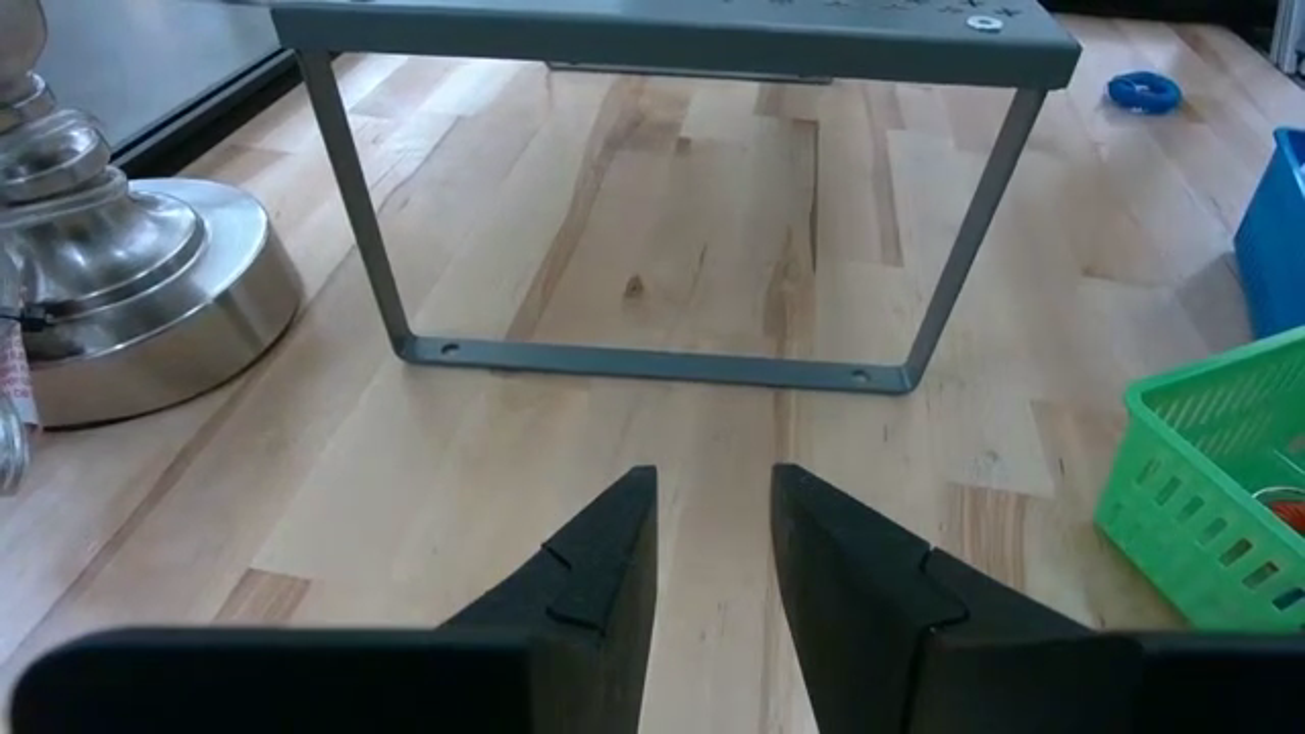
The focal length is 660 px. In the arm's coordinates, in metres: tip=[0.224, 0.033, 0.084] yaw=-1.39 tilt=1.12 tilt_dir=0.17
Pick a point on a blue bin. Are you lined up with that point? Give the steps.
Blue bin: pixel (1271, 233)
Going straight down, the gripper lands at: (689, 702)
Gap right in the picture ≈ 0.274 m
Gap up in the picture ≈ 0.193 m
Picture right, in the arm's axes = (cos(yaw), sin(yaw)) = (cos(-1.39), sin(-1.39)) = (0.180, -0.984)
Picture up, in the arm's axes = (-sin(yaw), cos(yaw)) = (0.984, 0.180)
Move = gap right * picture right + gap up * picture up = 0.274 * (0.180, -0.984) + 0.193 * (0.984, 0.180) = (0.239, -0.235) m
New position = tip + move = (0.224, 0.033) + (0.239, -0.235) = (0.463, -0.202) m
Distance to move = sqrt(0.239^2 + (-0.235)^2) = 0.335 m
Lined up (within 0.02 m)? 0.335 >= 0.02, so no
